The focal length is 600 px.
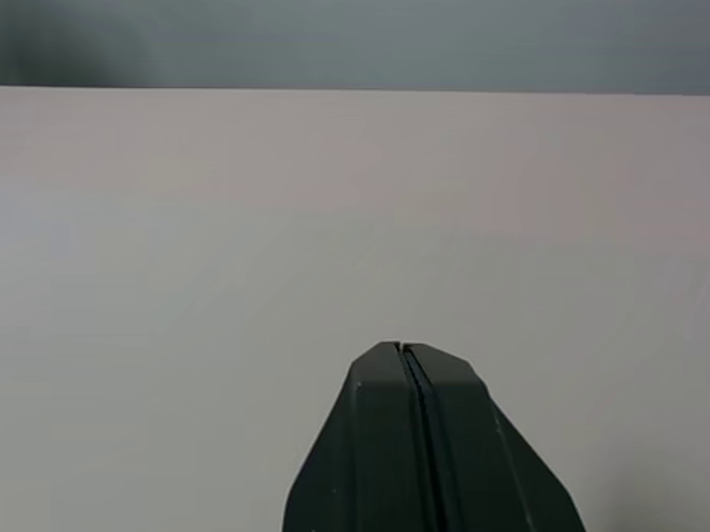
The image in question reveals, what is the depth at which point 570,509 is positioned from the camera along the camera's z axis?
0.06 meters

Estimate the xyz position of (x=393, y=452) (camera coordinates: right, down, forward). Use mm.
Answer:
(4, 20, 64)

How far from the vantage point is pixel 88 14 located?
0.83m

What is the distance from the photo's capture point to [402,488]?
61mm

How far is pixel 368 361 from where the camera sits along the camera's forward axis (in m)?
0.08

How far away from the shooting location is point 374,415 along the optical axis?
68mm

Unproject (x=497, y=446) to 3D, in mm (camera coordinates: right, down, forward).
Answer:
(16, 20, 67)

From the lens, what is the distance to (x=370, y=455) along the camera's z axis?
6.4cm

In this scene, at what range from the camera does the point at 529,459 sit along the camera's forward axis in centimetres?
6.7

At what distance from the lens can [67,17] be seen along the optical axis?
840 mm

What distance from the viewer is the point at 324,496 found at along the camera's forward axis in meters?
0.06
